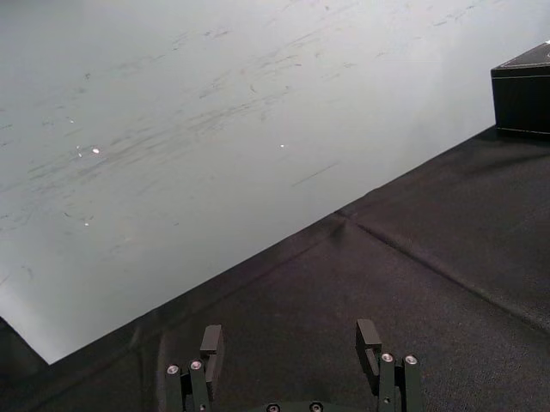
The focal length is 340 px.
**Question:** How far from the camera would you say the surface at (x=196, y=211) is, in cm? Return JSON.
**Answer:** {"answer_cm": 64.3}

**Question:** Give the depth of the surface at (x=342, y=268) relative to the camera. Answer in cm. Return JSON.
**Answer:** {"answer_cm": 43.3}

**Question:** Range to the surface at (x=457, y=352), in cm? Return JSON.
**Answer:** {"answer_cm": 25.9}

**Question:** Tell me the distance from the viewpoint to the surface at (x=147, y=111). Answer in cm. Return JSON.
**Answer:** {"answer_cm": 57.5}

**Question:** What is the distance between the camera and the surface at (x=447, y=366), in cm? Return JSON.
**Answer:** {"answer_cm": 25.2}

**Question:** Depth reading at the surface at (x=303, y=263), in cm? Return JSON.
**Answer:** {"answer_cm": 48.1}

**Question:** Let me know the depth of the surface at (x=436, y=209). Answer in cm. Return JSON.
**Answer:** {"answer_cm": 45.6}

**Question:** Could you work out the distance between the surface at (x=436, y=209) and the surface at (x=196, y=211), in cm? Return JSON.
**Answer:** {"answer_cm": 41.2}

